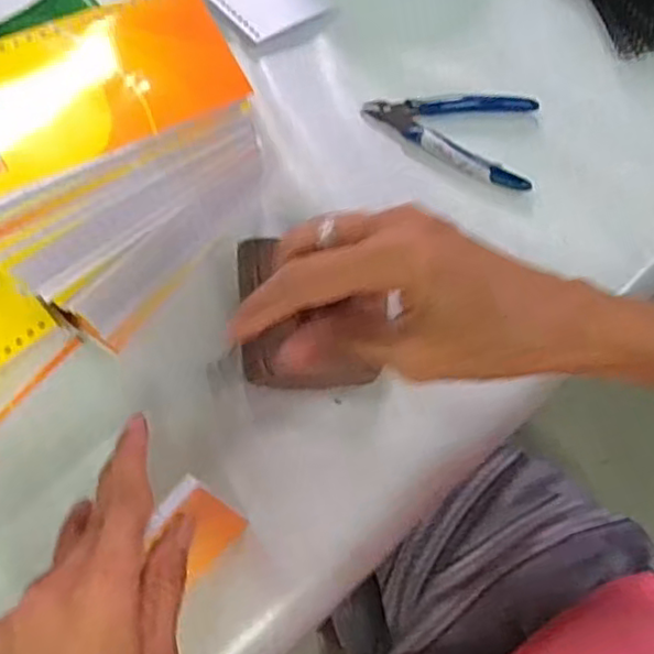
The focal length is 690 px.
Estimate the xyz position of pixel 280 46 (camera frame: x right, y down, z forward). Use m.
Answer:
(-0.034, -0.203, 0.476)

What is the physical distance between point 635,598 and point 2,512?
37.9 cm

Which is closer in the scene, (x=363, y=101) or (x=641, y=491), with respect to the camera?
(x=363, y=101)

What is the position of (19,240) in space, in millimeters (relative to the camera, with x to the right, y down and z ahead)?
(-133, -39, 309)

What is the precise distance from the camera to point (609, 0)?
0.478 metres

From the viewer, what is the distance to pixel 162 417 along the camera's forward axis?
16.19 inches

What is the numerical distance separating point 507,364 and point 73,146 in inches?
8.11

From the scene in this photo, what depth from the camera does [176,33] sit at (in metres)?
0.316

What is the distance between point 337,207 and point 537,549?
0.923 ft

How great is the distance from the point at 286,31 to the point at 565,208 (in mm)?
236

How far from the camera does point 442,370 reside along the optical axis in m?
0.260

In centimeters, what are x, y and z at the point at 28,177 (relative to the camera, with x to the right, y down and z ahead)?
(-12.6, -6.5, 29.6)

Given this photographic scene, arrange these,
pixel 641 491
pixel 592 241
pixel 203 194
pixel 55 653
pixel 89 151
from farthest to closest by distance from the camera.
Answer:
pixel 641 491, pixel 592 241, pixel 203 194, pixel 89 151, pixel 55 653

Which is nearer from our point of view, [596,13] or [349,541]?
[349,541]

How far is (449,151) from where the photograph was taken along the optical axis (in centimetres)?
44.2

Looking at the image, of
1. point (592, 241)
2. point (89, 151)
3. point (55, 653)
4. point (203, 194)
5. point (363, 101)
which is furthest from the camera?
point (363, 101)

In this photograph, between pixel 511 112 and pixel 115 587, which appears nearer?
pixel 115 587

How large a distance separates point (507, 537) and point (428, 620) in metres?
0.078

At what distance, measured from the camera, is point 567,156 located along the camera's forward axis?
44.5cm

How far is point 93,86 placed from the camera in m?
0.310

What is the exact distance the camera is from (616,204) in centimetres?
43.8

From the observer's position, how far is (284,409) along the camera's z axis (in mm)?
406

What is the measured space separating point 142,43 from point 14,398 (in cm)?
21.0
